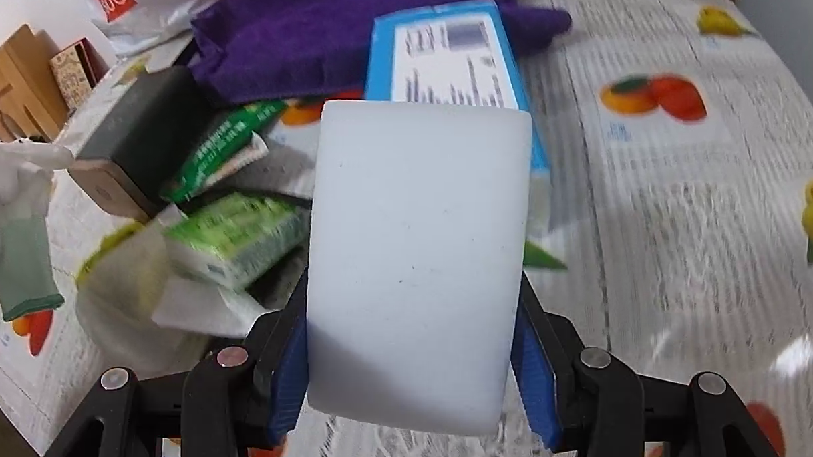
In a mirrored copy of this image, which would be further left, the white foam block located at (422, 190) or the small green tissue packet located at (240, 236)?

the white foam block

Using only one horizontal arrow key, which one, right or left, walks a crosshair from the white foam block located at (422, 190) onto the small green tissue packet located at (240, 236)?

left

